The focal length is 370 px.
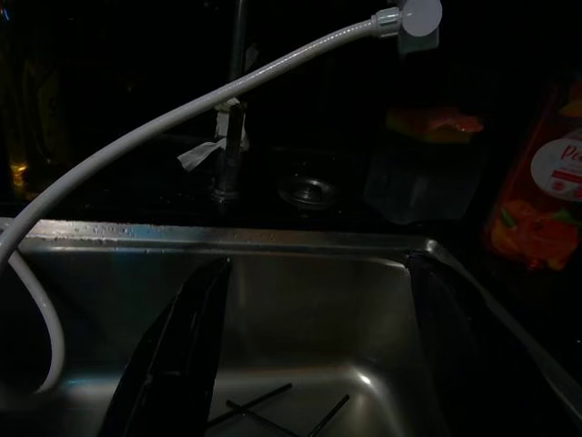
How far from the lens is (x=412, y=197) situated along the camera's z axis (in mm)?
447

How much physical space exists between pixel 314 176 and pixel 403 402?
11.70 inches

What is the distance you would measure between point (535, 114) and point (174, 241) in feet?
1.358

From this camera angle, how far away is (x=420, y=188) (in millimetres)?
441

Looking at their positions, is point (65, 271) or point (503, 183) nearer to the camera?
point (65, 271)

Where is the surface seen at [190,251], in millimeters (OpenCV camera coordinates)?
(-105, 39, 382)

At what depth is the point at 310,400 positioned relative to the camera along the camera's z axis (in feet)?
1.522

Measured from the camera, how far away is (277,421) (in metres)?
0.437

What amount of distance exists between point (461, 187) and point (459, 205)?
0.095ft

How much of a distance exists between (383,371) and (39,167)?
1.487 ft

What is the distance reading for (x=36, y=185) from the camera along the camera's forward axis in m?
0.366

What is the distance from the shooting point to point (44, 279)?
0.357 m

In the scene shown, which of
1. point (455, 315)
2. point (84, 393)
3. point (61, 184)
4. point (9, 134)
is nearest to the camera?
point (455, 315)

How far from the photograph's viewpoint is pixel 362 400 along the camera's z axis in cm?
46.5

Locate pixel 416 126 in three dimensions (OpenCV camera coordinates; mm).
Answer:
(141, -99, 413)

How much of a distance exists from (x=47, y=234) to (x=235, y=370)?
10.51 inches

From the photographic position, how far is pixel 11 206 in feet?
1.184

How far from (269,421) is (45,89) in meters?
0.422

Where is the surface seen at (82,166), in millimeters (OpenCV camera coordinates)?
(-142, -33, 248)

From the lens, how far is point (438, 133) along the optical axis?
0.405 m

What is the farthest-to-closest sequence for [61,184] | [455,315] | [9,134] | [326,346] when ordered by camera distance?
[326,346] → [9,134] → [61,184] → [455,315]

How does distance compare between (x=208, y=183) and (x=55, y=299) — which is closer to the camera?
(x=55, y=299)

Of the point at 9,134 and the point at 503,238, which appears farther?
the point at 503,238
